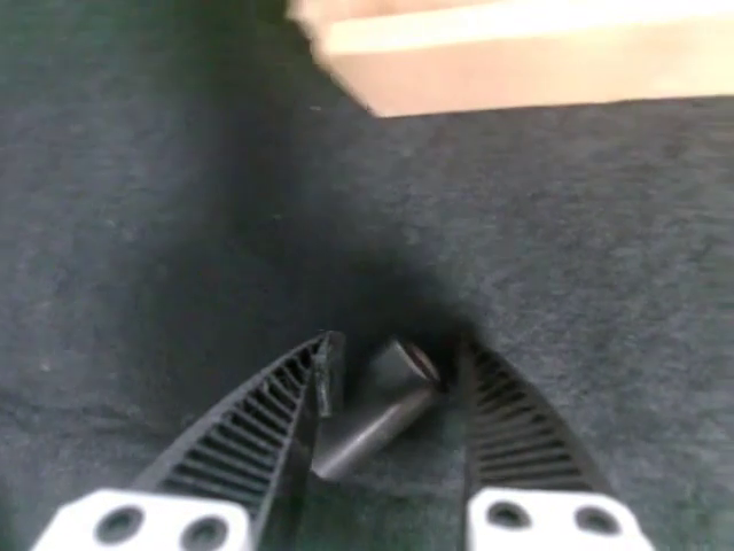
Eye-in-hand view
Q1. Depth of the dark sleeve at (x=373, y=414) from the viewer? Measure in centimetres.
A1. 12.8 centimetres

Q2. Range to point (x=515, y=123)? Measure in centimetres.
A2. 13.3 centimetres

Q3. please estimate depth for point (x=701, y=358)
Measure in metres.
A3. 0.120 metres

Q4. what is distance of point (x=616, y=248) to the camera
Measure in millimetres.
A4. 126 millimetres

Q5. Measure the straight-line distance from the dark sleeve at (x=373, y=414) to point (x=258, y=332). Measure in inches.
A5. 1.9 inches

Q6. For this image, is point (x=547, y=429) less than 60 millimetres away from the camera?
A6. No

